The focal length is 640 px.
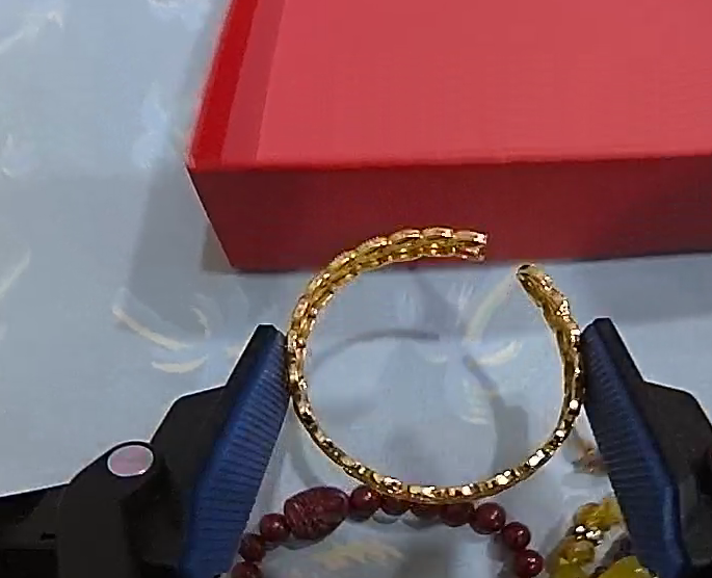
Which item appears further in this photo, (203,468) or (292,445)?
(292,445)

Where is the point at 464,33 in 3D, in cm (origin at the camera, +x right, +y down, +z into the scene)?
(4.3, -10.2, 23.9)

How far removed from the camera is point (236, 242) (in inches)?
6.89

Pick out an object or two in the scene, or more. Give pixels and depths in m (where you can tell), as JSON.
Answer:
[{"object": "red box", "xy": [564, 210], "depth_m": 0.160}, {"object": "open gold cuff", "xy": [440, 366], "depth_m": 0.174}, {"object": "red bead bracelet", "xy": [393, 574]}]

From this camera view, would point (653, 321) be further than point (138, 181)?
No

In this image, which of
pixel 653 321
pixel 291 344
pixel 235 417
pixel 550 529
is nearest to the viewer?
pixel 235 417

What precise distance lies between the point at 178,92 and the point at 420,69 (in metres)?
0.096

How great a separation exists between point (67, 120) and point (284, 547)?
0.592ft

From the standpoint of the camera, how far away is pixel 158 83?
239 millimetres

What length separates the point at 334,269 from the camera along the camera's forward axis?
136mm

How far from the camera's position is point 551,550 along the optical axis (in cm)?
14.6

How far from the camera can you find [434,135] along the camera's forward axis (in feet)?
0.696

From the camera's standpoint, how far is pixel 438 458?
161 mm

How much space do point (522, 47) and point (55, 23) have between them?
0.221 m

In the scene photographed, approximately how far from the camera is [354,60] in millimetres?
234

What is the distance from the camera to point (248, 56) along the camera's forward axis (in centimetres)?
20.1

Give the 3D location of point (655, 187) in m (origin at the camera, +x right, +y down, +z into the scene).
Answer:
(0.076, -0.024, 0.150)

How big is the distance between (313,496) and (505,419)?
54 mm
